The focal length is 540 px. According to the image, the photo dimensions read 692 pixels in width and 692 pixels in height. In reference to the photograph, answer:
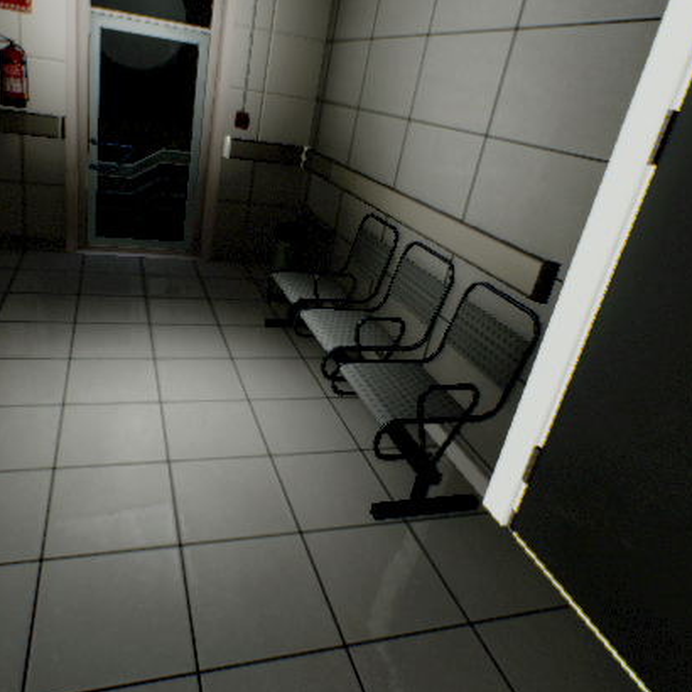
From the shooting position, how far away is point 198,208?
5.02m

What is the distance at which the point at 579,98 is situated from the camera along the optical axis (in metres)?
2.25

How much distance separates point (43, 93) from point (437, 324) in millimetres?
3632

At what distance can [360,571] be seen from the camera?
2221mm

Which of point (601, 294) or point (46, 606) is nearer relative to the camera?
point (46, 606)

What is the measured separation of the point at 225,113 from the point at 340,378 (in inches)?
116

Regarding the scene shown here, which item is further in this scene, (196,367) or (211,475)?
(196,367)

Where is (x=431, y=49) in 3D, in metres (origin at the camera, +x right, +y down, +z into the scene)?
(0.49, -1.77, 3.18)

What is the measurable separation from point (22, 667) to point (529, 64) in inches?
119

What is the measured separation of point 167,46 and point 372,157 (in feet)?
7.03

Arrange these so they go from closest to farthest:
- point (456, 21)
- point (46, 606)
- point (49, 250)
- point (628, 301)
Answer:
point (46, 606)
point (628, 301)
point (456, 21)
point (49, 250)

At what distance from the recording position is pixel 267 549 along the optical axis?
7.22 feet

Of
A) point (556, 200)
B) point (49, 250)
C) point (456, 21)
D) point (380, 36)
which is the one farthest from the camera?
point (49, 250)

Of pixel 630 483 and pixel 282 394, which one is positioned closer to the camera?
pixel 630 483

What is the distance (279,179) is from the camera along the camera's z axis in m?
5.08

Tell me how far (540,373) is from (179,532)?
5.37ft

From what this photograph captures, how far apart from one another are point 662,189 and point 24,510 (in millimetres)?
2619

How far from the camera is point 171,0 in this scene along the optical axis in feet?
13.7

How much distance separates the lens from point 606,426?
215cm

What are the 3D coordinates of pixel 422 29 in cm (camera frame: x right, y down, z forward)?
(45, -195, 326)

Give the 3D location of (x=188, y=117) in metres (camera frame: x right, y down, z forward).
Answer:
(-1.45, -2.09, 4.64)

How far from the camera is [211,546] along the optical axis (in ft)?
7.04

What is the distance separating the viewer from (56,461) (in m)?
2.33
